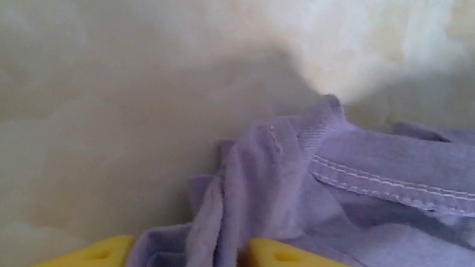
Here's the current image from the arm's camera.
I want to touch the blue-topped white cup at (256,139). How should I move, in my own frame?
This image doesn't seem to have a blue-topped white cup in it.
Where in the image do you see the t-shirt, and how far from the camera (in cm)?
(367,192), 11.5 centimeters
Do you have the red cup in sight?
No
